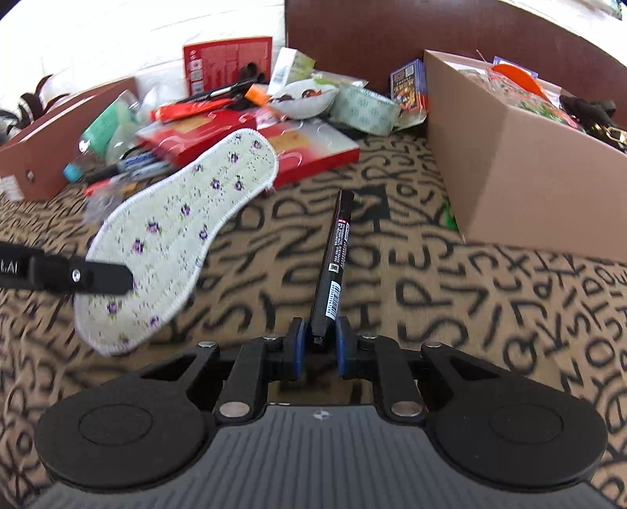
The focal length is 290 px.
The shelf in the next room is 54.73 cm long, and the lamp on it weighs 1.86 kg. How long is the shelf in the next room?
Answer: 54.73 cm
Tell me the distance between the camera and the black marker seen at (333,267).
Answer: About 179 millimetres.
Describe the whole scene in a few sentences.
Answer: A black gripper reaches over a brown surface printed with black letters, with a black marker upright in the view between its jaws. A white, flower-patterned insole-shaped item lies to the left, beside a black object coming in from the edge. Behind them are a pile of mixed small items, including red boxes and a roll of tape, and open boxes on both sides.
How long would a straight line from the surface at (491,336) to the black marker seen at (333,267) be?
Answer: About 110 millimetres apart.
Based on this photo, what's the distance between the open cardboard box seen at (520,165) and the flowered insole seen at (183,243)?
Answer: Looks like 229 millimetres.
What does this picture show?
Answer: It shows a robot gripper facing a black marker on a letter-patterned surface, with a floral insole-shaped item, assorted small goods and open boxes around it.
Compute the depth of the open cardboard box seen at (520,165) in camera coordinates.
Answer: 161 millimetres.
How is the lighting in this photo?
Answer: Fairly even, with a bright white background
